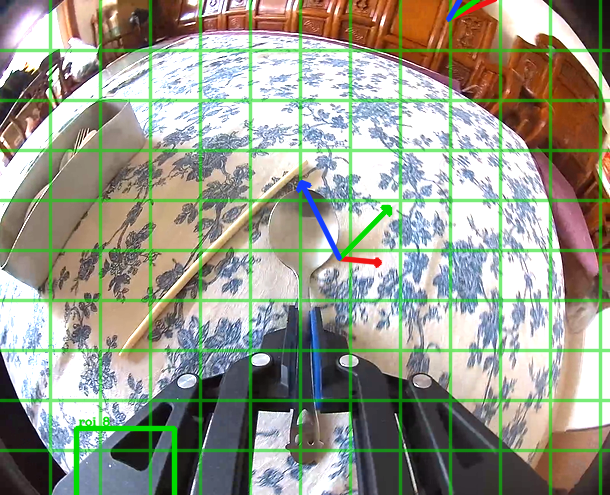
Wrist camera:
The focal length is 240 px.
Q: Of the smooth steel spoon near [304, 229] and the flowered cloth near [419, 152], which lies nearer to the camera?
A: The smooth steel spoon
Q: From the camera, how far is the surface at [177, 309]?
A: ~125 mm
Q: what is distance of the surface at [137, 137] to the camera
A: ~170 mm
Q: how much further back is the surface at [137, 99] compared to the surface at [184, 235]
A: ~90 mm
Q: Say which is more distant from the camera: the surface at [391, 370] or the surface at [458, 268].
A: The surface at [458, 268]
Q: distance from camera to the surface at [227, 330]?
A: ~123 mm
